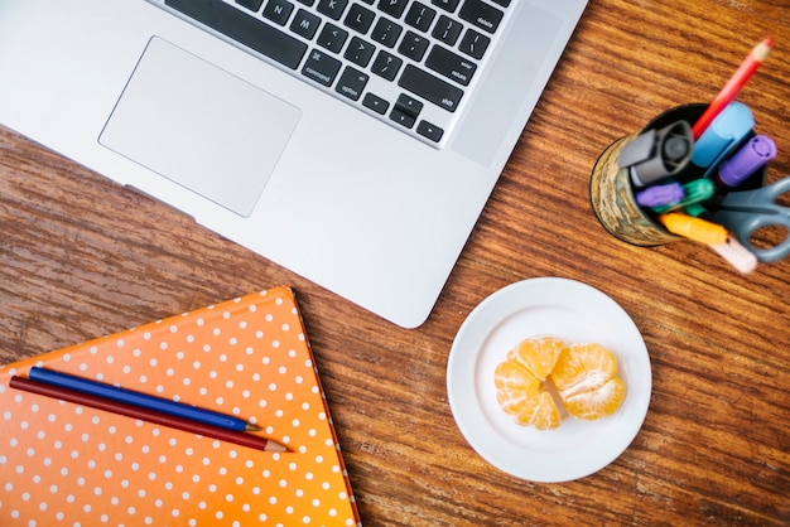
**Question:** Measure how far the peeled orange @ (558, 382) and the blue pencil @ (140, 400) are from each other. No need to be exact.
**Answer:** 271 mm.

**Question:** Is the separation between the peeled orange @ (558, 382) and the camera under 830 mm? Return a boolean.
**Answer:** True

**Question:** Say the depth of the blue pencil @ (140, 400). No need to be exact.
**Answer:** 678 mm.

